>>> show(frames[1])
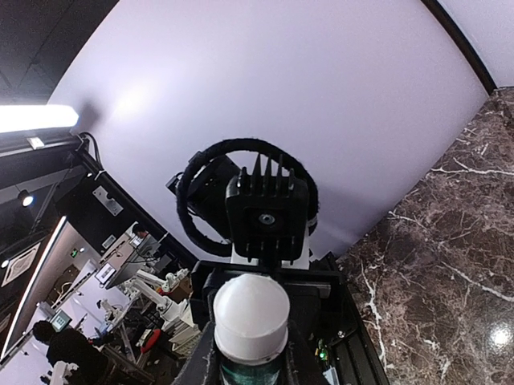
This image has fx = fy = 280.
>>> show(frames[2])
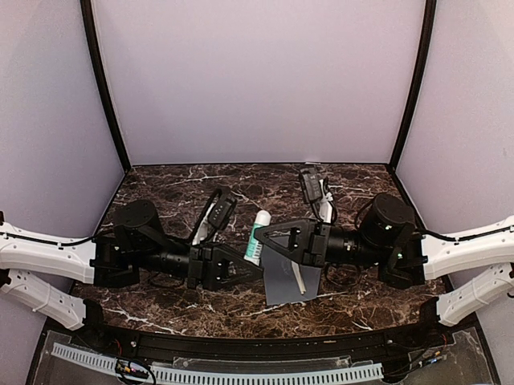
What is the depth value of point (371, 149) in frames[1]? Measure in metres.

0.652 metres.

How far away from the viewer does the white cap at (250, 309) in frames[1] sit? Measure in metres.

0.067 metres.

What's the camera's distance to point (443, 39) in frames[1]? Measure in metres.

0.568 metres.

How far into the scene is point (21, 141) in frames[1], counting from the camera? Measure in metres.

0.438 metres.

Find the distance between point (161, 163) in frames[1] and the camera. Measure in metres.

0.686 metres.

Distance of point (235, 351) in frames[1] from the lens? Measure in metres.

0.068 metres.

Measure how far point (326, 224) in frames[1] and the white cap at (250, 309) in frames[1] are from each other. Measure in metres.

0.670 metres.

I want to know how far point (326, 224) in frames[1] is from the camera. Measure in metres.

0.704 metres.

